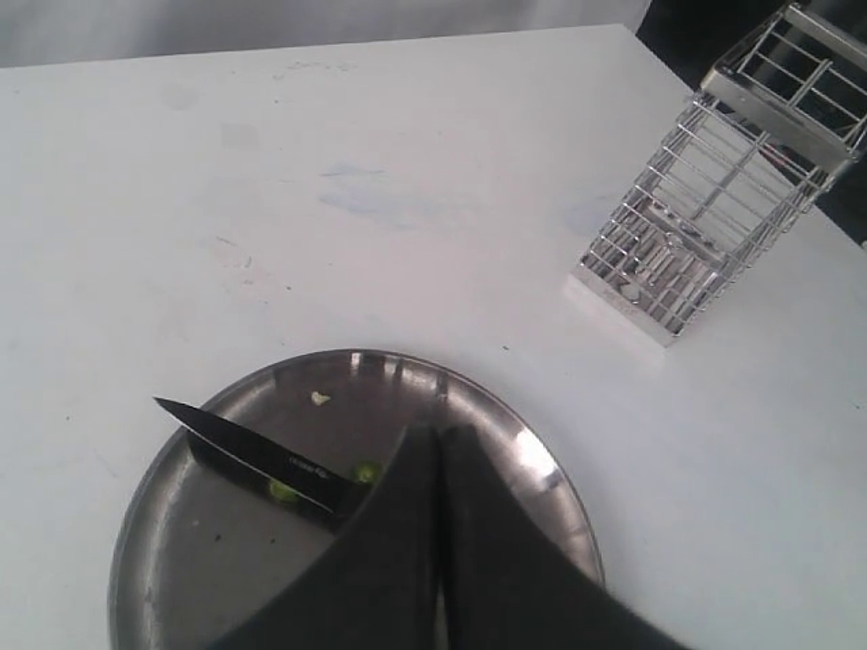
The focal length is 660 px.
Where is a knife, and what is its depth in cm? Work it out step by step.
Location: (248, 452)
Endpoints: (247, 476), (264, 438)
Span in pixels = √((264 - 247)² + (476 - 438)²) = 42 px
True span ≈ 2.2 cm
Distance = focal length × true span / span in pixels = 660 × 2.2 / 42 = 34.6 cm
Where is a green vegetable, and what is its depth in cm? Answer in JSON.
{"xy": [366, 473], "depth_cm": 38.2}
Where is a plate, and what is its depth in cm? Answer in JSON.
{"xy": [206, 551], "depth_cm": 33.9}
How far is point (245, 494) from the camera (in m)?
0.362
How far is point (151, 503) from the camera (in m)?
0.344
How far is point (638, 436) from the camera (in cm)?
47.1
